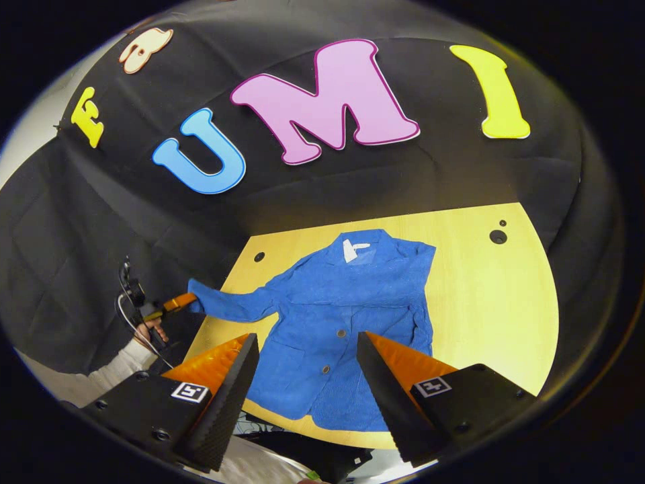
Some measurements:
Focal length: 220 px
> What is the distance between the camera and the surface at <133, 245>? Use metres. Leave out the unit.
0.852
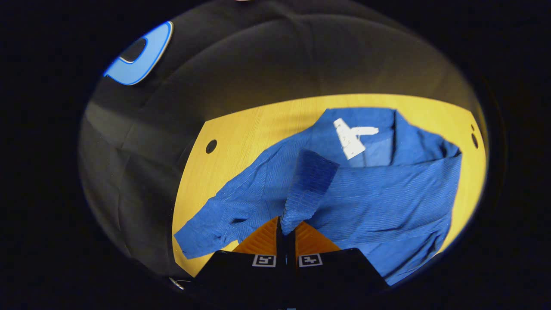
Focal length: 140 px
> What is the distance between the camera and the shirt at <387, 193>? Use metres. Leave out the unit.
0.163
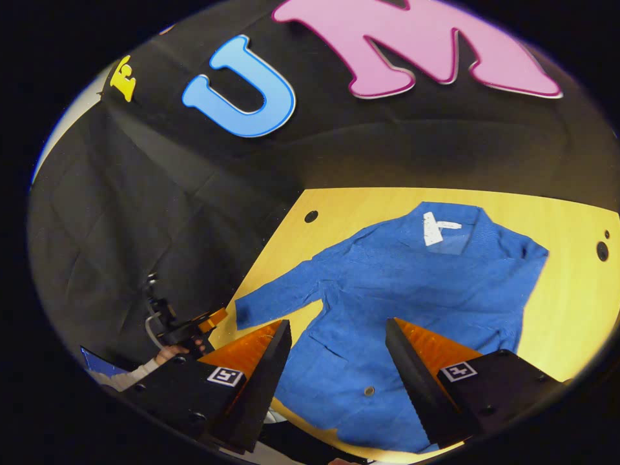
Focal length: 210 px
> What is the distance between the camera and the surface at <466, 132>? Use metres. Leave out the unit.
0.261
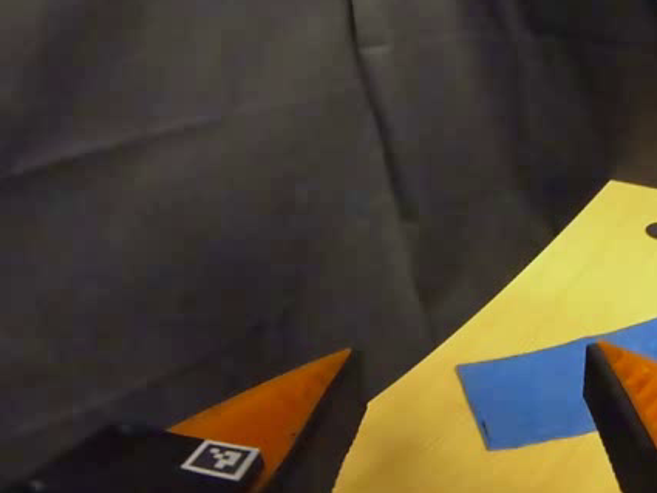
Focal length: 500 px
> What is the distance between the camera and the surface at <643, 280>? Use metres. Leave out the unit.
0.546
